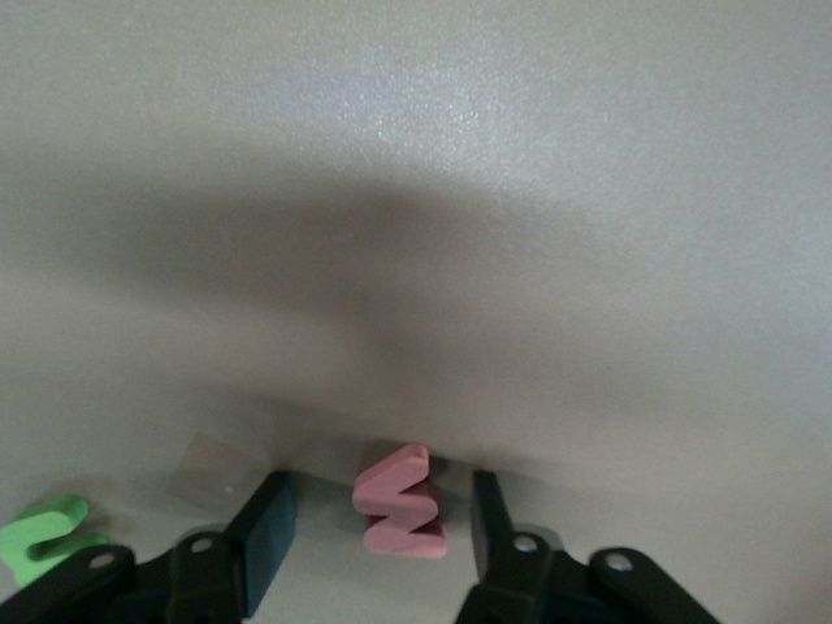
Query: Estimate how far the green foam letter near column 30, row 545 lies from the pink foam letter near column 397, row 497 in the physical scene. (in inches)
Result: 4.2 inches
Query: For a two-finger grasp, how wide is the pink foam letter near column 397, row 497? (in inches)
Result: 0.9 inches
